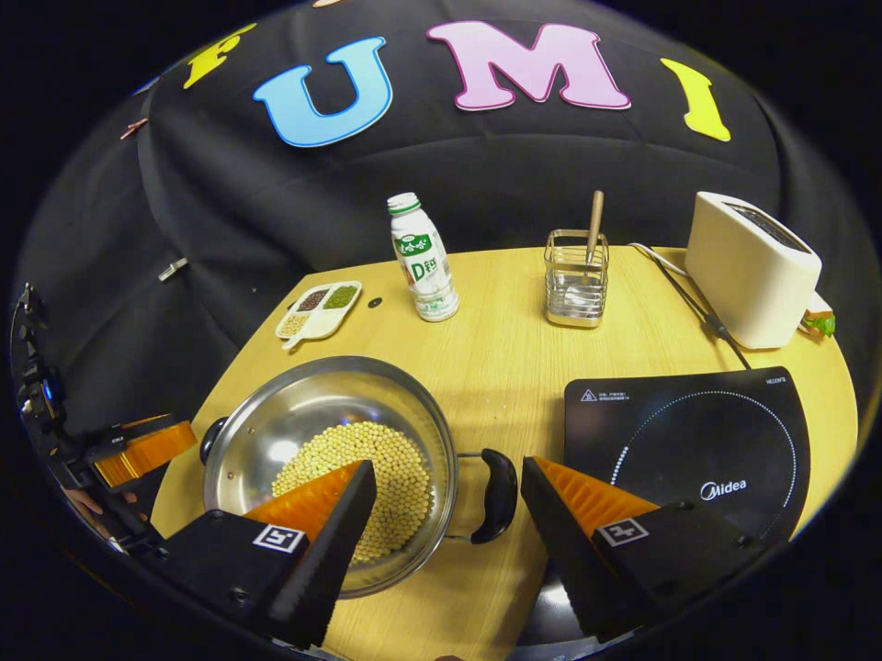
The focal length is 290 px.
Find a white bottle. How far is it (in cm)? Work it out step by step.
Location: (423, 258)
Edges: (401, 265), (445, 248)
Size in pixels = sqrt((445 - 401)^2 + (265 - 248)^2) = 47 px
Physical size: about 6.2 cm
Distance = focal length * physical size / size in pixels = 290 * 6.2 / 47 = 38.3 cm
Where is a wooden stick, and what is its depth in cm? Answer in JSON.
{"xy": [596, 217], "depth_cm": 32.9}
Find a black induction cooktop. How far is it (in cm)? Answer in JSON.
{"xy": [682, 432], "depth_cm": 16.8}
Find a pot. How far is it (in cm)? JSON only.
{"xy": [295, 412], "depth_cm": 30.1}
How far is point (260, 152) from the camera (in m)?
0.453
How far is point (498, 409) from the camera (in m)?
0.297
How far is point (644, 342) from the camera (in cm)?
30.5
